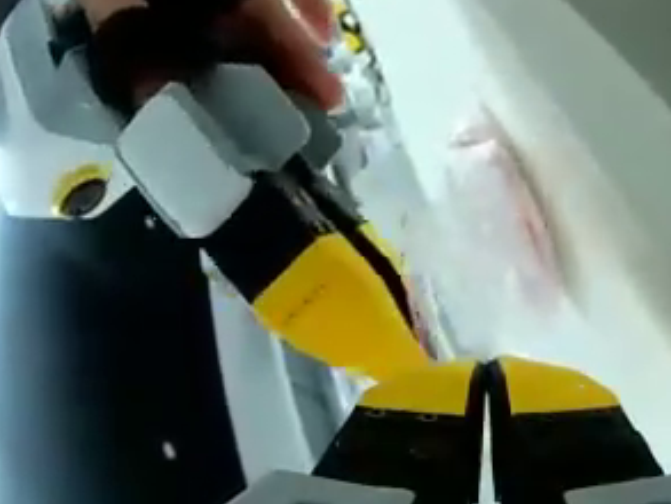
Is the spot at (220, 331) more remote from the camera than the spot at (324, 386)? Yes.
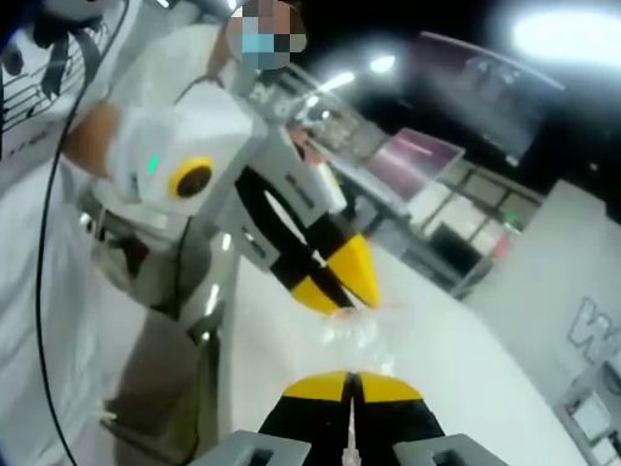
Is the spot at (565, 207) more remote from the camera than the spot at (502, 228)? No.
